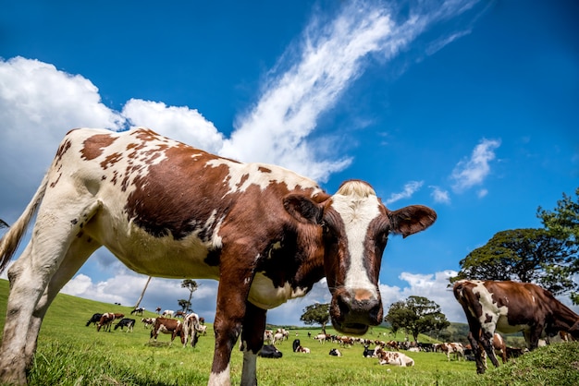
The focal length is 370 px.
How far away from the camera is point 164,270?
14.8 ft

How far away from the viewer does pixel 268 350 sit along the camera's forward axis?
25.3 meters

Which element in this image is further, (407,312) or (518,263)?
(407,312)

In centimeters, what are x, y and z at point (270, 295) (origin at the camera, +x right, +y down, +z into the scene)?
(-22, 116, 419)

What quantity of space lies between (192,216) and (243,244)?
0.77 metres

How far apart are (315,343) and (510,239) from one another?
2926 centimetres

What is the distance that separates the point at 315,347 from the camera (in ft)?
145

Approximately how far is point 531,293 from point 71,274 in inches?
629

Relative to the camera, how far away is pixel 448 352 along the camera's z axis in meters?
41.6

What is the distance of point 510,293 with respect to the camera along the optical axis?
46.2ft

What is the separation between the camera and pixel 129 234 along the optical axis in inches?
172

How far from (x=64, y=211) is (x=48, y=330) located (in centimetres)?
2795

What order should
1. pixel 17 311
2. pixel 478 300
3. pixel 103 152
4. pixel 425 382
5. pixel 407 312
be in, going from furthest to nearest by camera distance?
pixel 407 312 → pixel 478 300 → pixel 425 382 → pixel 103 152 → pixel 17 311

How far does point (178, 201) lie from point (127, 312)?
61.8 metres

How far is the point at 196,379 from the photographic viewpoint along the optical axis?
20.6ft

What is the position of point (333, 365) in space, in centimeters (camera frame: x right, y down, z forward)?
(204, 800, 1711)

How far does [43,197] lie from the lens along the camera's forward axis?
488 cm

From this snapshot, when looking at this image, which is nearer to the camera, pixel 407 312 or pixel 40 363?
pixel 40 363

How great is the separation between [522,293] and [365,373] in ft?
24.6

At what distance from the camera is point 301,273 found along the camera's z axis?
4.29m

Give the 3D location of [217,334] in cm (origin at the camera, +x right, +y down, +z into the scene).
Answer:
(-68, 134, 349)

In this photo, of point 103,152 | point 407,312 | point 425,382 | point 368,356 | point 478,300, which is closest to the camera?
point 103,152
